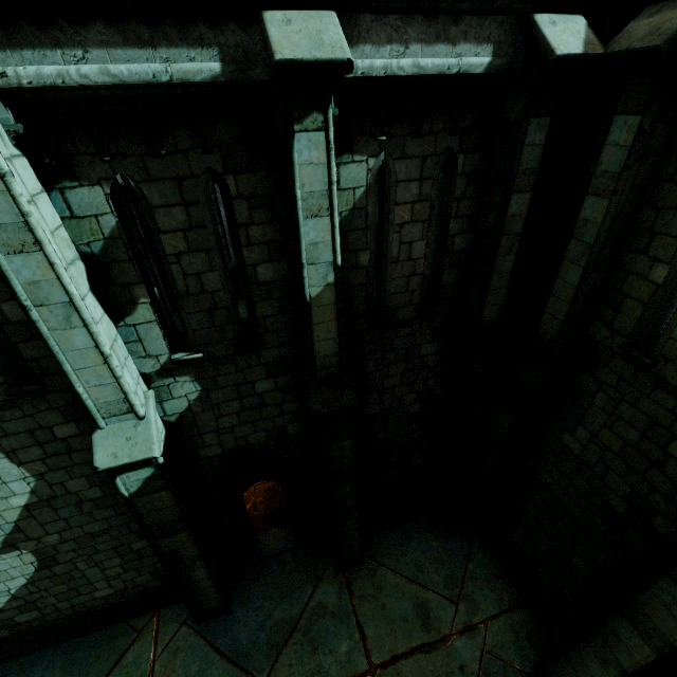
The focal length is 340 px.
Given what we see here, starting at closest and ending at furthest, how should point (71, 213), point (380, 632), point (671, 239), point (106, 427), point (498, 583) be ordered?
point (71, 213), point (671, 239), point (106, 427), point (380, 632), point (498, 583)

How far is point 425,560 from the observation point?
27.5 ft

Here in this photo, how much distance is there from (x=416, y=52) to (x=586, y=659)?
30.4 ft

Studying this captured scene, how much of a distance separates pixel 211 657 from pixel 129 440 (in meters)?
5.53

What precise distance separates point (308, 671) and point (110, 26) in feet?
33.9

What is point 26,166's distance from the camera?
347 cm

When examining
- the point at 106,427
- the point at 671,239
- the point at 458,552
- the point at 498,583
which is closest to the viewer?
the point at 671,239

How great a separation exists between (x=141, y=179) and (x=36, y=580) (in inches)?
315

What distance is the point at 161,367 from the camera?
529 centimetres

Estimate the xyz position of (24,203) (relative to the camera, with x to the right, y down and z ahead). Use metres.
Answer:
(-3.11, -1.34, 3.35)

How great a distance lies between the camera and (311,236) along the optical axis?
438cm

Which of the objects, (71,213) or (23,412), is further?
(23,412)

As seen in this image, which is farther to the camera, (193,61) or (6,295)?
(6,295)

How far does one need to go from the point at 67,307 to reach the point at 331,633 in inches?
318

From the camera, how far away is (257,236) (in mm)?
4637

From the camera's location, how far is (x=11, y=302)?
13.8ft

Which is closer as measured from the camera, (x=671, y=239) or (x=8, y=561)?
(x=671, y=239)

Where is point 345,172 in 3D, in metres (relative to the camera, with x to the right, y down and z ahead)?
(0.09, -2.21, 4.52)

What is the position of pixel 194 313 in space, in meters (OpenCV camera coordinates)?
(-2.12, -0.36, 4.96)

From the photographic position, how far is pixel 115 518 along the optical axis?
648 centimetres

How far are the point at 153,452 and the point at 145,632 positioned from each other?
5543 mm

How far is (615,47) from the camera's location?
3.76 m

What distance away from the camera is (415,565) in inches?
326
